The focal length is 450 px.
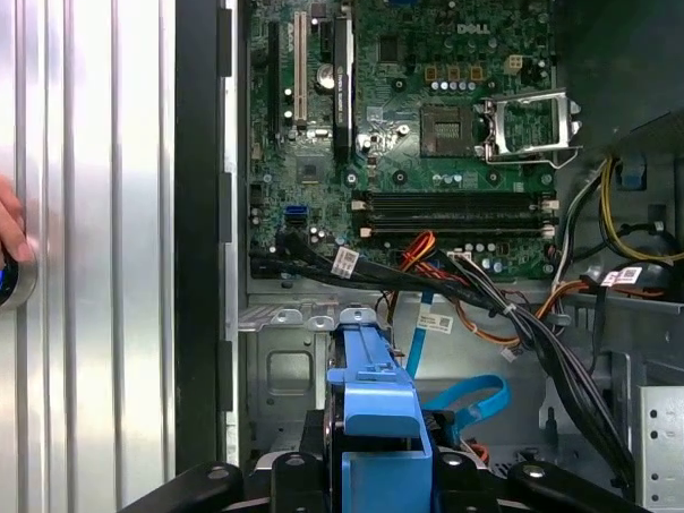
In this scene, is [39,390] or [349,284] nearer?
[349,284]

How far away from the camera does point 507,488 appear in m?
0.111

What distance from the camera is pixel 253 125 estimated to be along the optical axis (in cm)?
35.5

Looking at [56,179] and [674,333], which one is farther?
[56,179]

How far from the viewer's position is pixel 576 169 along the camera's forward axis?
1.217 ft

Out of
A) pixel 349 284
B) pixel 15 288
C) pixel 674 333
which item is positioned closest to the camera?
pixel 674 333

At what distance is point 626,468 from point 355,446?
0.206 meters

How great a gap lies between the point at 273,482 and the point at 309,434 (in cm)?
3.6

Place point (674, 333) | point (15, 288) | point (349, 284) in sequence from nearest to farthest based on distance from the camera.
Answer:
point (674, 333)
point (349, 284)
point (15, 288)

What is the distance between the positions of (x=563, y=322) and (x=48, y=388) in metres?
0.411

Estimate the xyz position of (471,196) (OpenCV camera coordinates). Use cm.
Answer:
(10.1, -4.7, 35.3)

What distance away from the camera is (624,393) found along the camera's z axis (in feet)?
0.934

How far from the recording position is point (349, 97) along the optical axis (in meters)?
0.289

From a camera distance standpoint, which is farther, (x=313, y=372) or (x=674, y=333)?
(x=313, y=372)

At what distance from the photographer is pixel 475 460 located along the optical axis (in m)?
0.118

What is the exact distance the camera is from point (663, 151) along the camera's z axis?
0.334 m

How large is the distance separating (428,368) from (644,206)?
0.736ft

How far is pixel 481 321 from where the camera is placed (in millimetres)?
368

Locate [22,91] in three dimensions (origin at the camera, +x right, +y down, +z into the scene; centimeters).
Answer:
(-26.7, -13.8, 36.8)

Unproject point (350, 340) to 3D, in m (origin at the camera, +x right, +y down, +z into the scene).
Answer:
(0.003, 0.033, 0.179)

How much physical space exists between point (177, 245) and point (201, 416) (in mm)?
76

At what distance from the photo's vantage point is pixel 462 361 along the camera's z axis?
372 mm

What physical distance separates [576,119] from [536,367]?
20.0 centimetres
